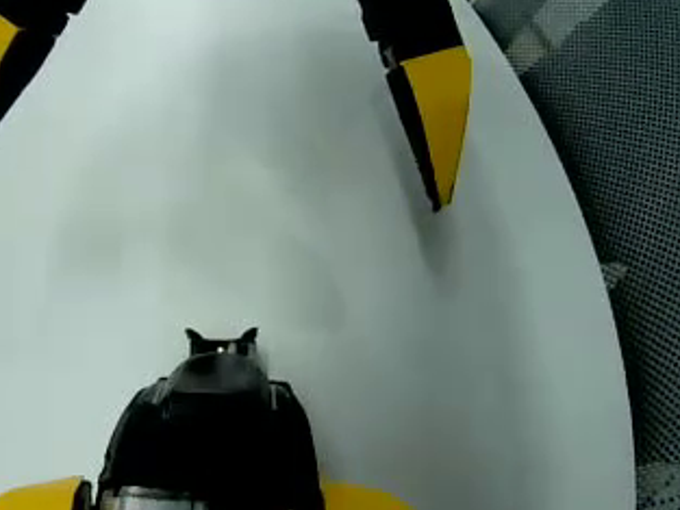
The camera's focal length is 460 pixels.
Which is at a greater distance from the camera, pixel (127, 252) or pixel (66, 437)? Between pixel (66, 437) and pixel (127, 252), the one that lies farther from the camera is pixel (127, 252).
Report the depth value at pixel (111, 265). The depth of pixel (111, 265) is 177 mm.
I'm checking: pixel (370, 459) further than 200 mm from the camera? Nope
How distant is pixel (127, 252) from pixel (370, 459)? Measured in 3D, the distance from pixel (370, 459) to pixel (127, 252) is 131 mm.
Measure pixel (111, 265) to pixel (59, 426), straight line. Measured in 3D, the distance from pixel (111, 265) to pixel (59, 426) is 72 mm.
